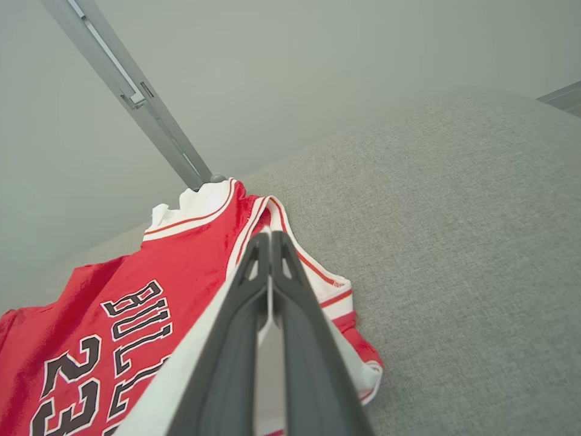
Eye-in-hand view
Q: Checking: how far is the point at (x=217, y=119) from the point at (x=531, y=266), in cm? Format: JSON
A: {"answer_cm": 59.2}
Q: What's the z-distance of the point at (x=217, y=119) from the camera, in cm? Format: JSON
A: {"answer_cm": 64.0}
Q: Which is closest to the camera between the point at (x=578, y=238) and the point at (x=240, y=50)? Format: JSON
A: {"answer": "point at (x=578, y=238)"}
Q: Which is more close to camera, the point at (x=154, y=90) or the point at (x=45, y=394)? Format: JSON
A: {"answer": "point at (x=45, y=394)"}
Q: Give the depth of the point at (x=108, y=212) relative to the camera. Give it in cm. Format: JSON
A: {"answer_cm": 73.2}
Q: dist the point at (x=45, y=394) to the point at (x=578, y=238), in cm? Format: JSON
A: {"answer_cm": 45.7}
